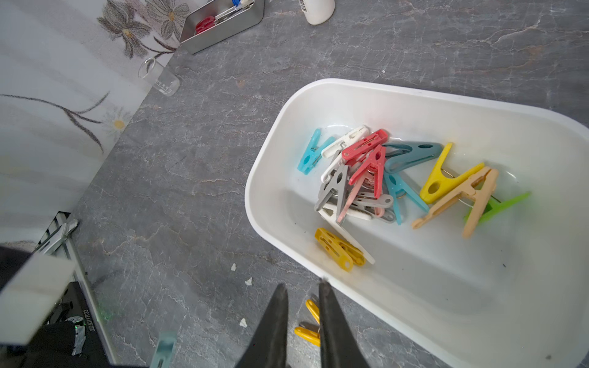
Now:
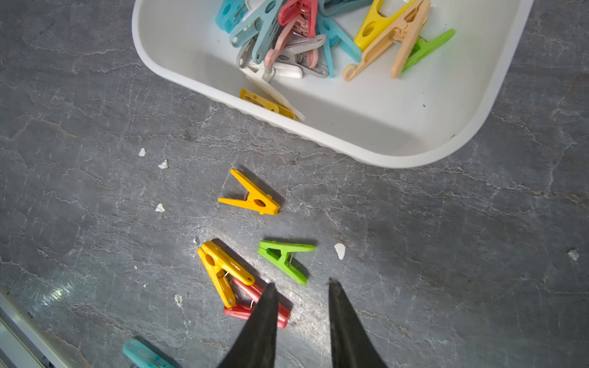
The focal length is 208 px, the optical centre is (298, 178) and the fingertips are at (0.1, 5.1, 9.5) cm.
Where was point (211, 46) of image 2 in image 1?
[293, 184]
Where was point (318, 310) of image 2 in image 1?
out of view
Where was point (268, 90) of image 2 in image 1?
[340, 231]
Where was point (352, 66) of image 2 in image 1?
[420, 219]
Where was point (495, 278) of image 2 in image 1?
out of view
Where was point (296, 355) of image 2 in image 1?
out of view
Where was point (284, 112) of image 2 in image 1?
[354, 255]
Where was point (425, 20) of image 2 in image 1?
[495, 186]
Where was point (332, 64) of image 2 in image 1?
[399, 210]
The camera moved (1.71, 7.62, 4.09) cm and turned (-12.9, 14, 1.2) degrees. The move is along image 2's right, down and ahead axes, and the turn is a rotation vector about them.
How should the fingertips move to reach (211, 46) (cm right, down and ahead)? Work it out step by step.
In image 1: (293, 184)
Lens distortion: small, but non-square pixels can throw off triangulation
Depth ≈ 21.1 cm
Right of the camera ≈ -8.8 cm
Down from the camera ≈ -12.5 cm
Offset = (right, down, depth) − fingertips = (-8.8, -12.5, 21.1) − (0.1, 5.1, 9.5) = (-8.9, -17.6, 11.6) cm
Between the fingers? no
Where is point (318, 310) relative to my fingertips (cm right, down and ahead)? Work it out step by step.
In image 1: out of view, so can't triangulate
Depth ≈ 17.3 cm
Right of the camera ≈ 1.7 cm
Down from the camera ≈ 10.3 cm
Offset = (right, down, depth) − fingertips = (1.7, 10.3, 17.3) − (0.1, 5.1, 9.5) = (1.6, 5.2, 7.8) cm
Between the fingers? no
